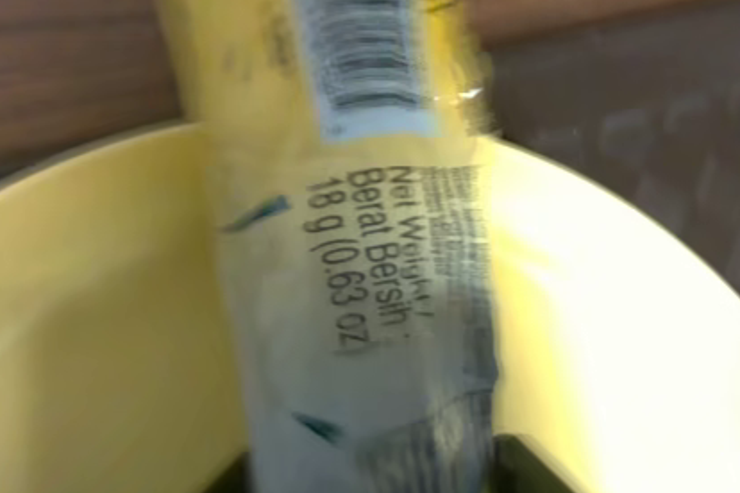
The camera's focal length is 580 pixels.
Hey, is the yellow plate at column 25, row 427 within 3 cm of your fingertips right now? no
